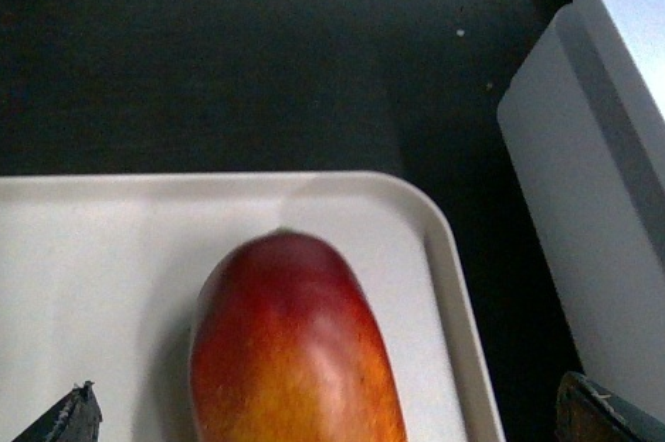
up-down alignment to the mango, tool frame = 4 cm down
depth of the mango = 14 cm
